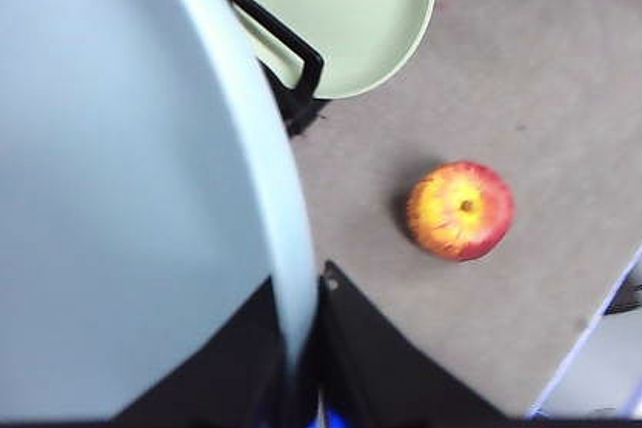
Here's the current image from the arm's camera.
The apple sits 484 mm from the camera.
To fit around the apple, the fingers should spread 69 mm.
